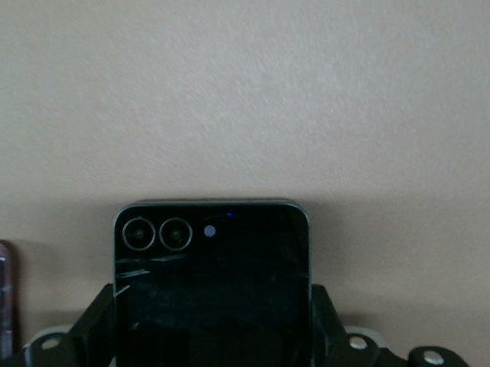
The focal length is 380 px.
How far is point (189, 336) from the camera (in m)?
0.132
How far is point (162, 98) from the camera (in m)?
0.148
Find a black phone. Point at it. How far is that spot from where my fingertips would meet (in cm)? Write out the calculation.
Where the fingertips would meet: pixel (214, 299), depth ~ 16.4 cm
Black phone: pixel (212, 273), depth ~ 13.3 cm
Forward = object depth - fingertip depth = 13.3 - 16.4 = -3.1 cm
Right of the fingertips ~ 0.1 cm
Down from the fingertips ~ -2.1 cm
Straight-line distance = sqrt(forward**2 + right**2 + down**2) = sqrt((-3.1)**2 + 0.1**2 + (-2.1)**2) = 3.7 cm
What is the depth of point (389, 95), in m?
0.145
